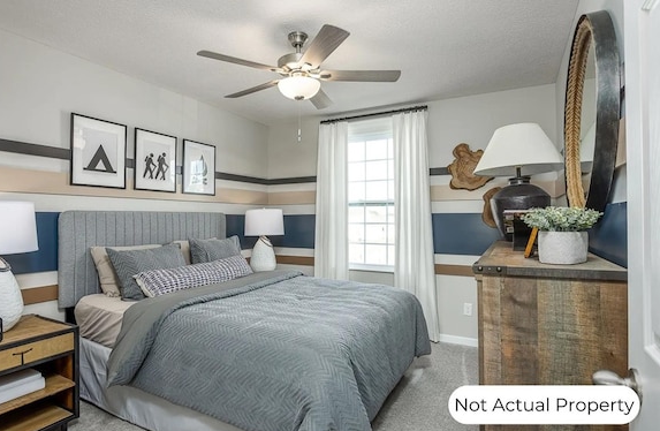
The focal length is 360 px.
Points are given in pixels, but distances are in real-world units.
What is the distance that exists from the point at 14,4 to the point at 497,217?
308cm

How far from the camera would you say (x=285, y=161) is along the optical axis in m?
4.72

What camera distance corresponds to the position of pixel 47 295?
2.51 metres

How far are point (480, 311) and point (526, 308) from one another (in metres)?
0.15

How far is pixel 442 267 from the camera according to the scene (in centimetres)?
380

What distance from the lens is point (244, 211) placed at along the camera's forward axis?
4.40m

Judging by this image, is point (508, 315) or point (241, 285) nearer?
point (508, 315)

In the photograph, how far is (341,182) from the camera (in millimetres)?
4236

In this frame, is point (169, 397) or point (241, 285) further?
point (241, 285)

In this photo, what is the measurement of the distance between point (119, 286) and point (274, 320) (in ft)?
4.69

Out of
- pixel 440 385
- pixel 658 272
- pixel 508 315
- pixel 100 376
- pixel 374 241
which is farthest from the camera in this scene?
pixel 374 241

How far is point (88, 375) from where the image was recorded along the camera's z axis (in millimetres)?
2381

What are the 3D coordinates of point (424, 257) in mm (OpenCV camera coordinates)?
(979, 440, 3783)

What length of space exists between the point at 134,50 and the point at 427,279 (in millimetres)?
3297

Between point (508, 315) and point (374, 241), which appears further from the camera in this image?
point (374, 241)

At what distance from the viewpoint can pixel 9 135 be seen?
2.36m

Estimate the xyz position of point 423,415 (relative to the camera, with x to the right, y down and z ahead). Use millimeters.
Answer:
(596, 1283, 2313)

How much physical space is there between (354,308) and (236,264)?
1.37m

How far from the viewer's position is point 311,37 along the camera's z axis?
2.54 m

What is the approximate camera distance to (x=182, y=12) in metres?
2.22

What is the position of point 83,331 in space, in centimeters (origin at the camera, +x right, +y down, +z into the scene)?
(-172, 81, 245)

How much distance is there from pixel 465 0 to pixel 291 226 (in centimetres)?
313

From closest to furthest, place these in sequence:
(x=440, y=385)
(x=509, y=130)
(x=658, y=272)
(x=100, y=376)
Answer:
(x=658, y=272), (x=509, y=130), (x=100, y=376), (x=440, y=385)
